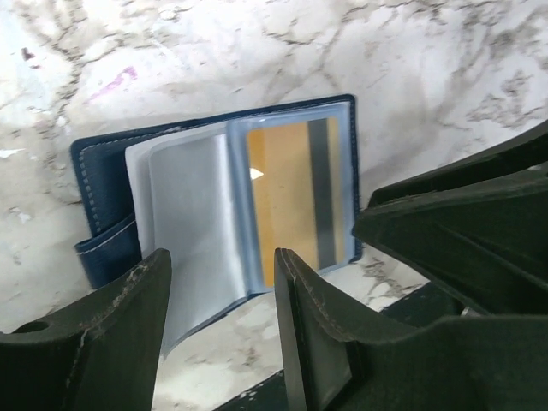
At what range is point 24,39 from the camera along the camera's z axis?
136 mm

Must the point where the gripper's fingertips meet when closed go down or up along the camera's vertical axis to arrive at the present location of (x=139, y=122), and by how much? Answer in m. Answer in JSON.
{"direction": "up", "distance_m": 0.058}

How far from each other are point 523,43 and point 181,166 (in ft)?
0.904

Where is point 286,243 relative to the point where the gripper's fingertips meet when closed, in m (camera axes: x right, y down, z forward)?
(0.026, 0.000, 0.055)

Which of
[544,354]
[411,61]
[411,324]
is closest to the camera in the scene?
[544,354]

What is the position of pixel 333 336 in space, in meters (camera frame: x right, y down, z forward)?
(0.010, 0.023, 0.066)

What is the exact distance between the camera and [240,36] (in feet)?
0.587

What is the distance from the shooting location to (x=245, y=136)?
0.584 feet

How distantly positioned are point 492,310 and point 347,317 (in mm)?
104

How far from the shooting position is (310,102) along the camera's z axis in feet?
0.677

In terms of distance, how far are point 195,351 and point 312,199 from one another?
10.8cm

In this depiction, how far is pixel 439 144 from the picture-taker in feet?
0.873

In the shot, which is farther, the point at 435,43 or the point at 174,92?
the point at 435,43

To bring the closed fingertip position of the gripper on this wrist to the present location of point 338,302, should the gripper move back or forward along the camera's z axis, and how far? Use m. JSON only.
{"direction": "back", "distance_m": 0.057}

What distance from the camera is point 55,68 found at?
0.469 ft

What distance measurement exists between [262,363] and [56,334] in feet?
0.615

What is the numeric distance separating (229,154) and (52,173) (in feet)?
0.256

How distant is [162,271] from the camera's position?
0.123 metres

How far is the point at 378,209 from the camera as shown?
0.561ft

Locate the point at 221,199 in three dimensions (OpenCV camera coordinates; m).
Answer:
(-0.026, -0.003, 0.181)

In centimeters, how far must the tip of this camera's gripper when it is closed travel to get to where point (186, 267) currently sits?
3.4

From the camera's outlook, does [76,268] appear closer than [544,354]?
No

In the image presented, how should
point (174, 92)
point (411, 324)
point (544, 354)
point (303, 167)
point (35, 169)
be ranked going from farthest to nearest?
point (411, 324) > point (303, 167) > point (174, 92) > point (35, 169) > point (544, 354)

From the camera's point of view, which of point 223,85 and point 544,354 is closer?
point 544,354

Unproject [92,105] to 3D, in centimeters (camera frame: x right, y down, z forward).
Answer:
(-7.8, -4.3, 15.3)

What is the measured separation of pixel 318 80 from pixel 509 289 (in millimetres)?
134

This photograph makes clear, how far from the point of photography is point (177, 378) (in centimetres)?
20.3
